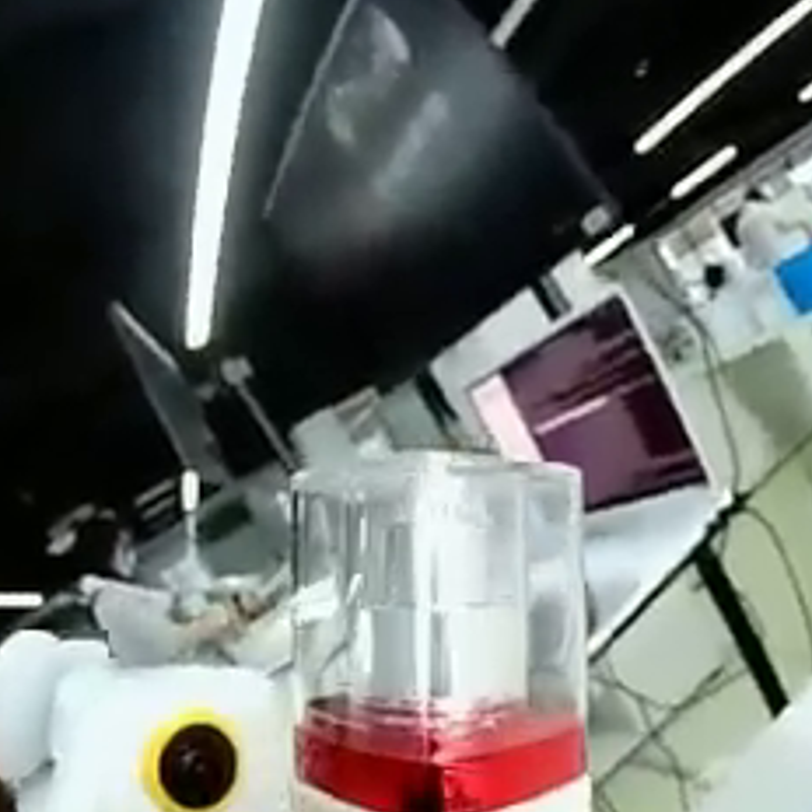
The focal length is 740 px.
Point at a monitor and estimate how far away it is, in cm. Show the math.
Location: (586, 400)
Edge pixels: (544, 340), (625, 502)
Size in pixels = sqrt((625 - 544)**2 + (502 - 340)**2) = 181 px
Actual size ~ 20.7 cm
Depth = focal length * actual size / size in pixels = 740 * 20.7 / 181 = 84.6 cm
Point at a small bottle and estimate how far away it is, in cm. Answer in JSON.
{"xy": [439, 565], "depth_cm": 8.7}
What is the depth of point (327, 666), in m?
0.091
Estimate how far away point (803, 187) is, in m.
4.946
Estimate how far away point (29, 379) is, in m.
3.701
